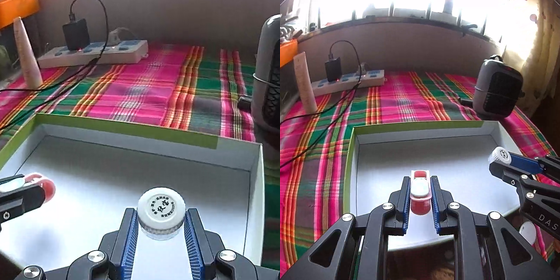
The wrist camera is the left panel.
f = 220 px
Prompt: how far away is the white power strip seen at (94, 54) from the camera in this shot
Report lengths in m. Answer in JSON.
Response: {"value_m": 0.373}

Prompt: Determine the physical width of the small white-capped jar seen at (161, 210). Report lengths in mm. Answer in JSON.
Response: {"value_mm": 26}

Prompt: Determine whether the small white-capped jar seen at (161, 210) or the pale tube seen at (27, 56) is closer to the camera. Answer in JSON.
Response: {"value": "small white-capped jar"}

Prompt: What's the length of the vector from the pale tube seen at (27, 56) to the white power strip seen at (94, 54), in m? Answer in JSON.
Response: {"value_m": 0.132}

